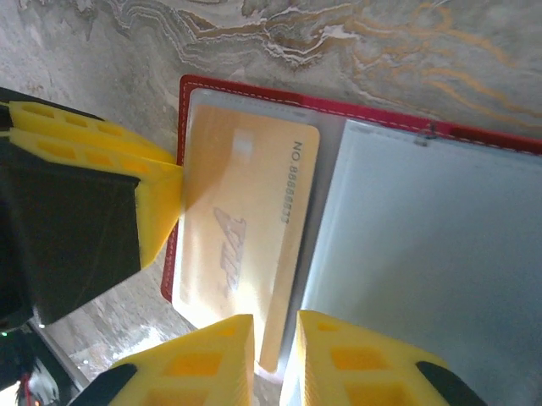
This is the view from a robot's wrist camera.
> the depth at the spot at pixel [377, 392]? No need to be exact.
Looks like 6 cm.
> So how far away from us is the spot at pixel [372, 211] in this picture? No need to be exact.
Roughly 9 cm from the viewpoint.
> How far off is the spot at pixel [196, 249] from whoever took this picture? No need to be exact.
It's 13 cm away.
> What's the distance to the spot at pixel [403, 364] from the camera position? No need to be exact.
Its depth is about 6 cm.
